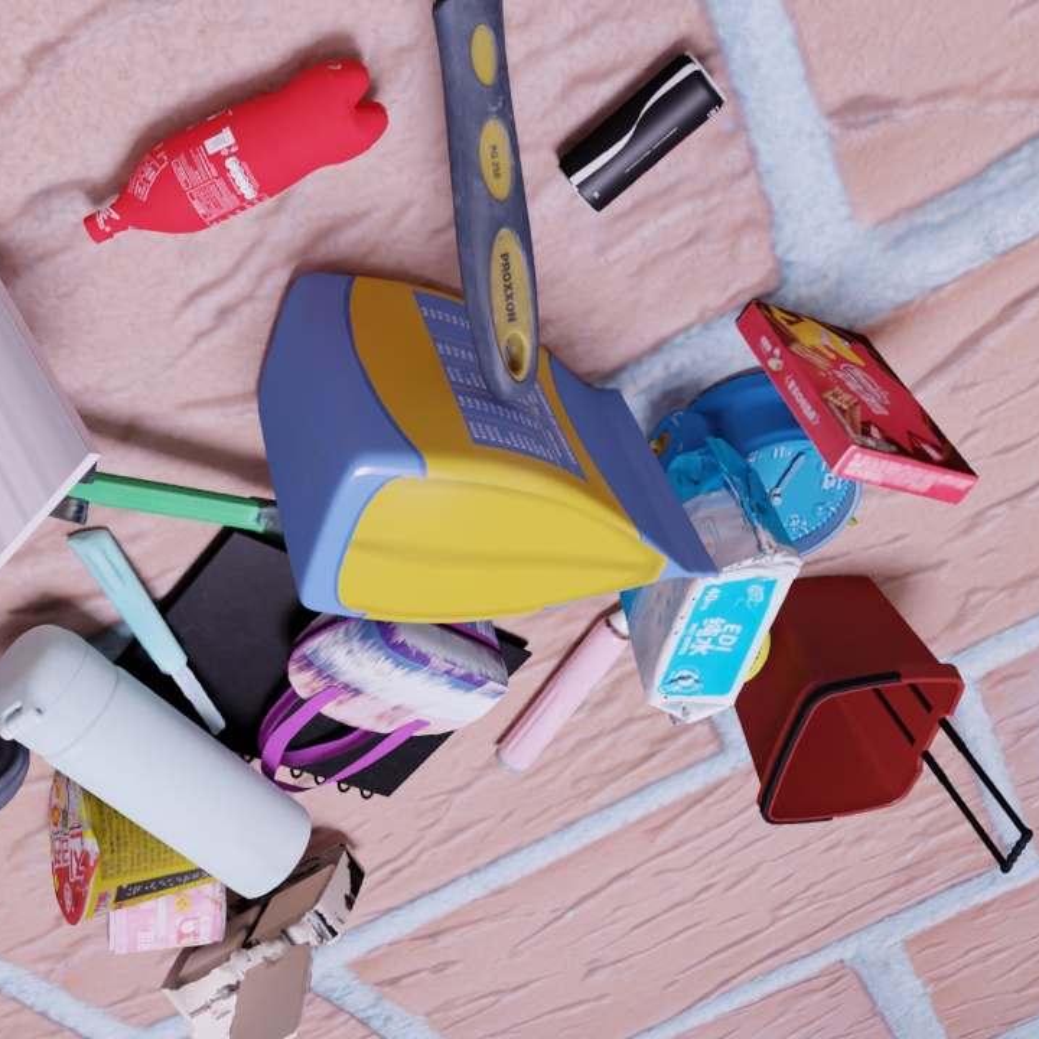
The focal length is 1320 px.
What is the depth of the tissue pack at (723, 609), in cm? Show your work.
Opposite edges: (742, 457), (657, 709)
Actual size ≈ 14.6 cm
Size in the image = √((742 - 657)² + (709 - 457)²) = 266 px
Depth = focal length × actual size / size in the image = 1320 × 14.6 / 266 = 72.5 cm
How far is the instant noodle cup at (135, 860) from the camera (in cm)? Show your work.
Opposite edges: (55, 774), (212, 881)
Actual size ≈ 12.3 cm
Size in the image = √((212 - 55)² + (881 - 774)²) = 190 px
Depth = focal length × actual size / size in the image = 1320 × 12.3 / 190 = 85.5 cm
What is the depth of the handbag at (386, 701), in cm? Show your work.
Opposite edges: (256, 742), (509, 674)
Actual size ≈ 16.1 cm
Size in the image = √((509 - 256)² + (742 - 674)²) = 262 px
Depth = focal length × actual size / size in the image = 1320 × 16.1 / 262 = 81.1 cm
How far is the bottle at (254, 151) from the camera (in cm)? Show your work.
Opposite edges: (83, 224), (370, 82)
Actual size ≈ 14.1 cm
Size in the image = √((370 - 83)² + (224 - 82)²) = 320 px
Depth = focal length × actual size / size in the image = 1320 × 14.1 / 320 = 58.2 cm
